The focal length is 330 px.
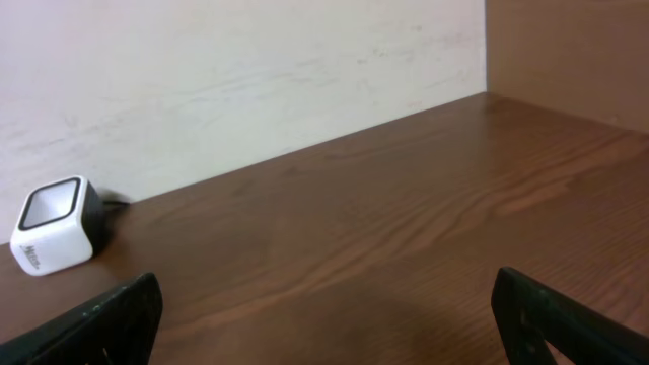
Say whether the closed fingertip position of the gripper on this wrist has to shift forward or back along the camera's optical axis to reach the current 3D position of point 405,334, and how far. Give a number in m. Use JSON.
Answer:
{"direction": "forward", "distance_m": 0.170}

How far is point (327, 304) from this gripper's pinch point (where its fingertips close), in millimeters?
225

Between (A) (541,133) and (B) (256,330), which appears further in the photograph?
(A) (541,133)

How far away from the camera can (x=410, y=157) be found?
0.52 metres

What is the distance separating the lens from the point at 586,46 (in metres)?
0.49

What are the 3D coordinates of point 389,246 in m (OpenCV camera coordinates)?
(0.074, 0.071, 0.356)

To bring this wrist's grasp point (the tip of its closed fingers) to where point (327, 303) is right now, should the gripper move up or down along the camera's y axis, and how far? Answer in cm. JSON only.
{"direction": "down", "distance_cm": 7.9}

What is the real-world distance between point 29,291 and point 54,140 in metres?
0.23

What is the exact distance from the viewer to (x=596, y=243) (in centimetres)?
30.3

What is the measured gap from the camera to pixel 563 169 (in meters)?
0.41

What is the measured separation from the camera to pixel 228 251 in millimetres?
404

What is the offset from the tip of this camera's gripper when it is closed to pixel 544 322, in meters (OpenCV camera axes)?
(0.051, -0.002, -0.020)

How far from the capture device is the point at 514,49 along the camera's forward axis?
60.6 centimetres

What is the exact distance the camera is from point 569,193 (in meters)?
0.37

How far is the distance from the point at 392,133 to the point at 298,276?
1.194 ft

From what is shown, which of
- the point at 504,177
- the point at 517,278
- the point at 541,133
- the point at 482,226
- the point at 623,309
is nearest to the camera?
the point at 517,278

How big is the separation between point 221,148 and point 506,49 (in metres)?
0.57

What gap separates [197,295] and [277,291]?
0.298ft

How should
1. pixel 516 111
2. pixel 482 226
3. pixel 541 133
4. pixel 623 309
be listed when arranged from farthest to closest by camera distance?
pixel 516 111 → pixel 541 133 → pixel 482 226 → pixel 623 309

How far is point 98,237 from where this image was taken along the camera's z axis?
0.48 meters

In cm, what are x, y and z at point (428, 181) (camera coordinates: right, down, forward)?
(14.6, 0.1, 45.1)

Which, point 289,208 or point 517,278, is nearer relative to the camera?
point 517,278

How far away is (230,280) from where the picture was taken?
0.36 metres

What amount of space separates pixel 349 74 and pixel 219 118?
24.6 centimetres

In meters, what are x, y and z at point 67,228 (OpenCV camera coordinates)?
(-0.333, 0.062, 0.427)

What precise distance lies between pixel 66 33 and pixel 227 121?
250mm

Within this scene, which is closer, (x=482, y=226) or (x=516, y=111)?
(x=482, y=226)
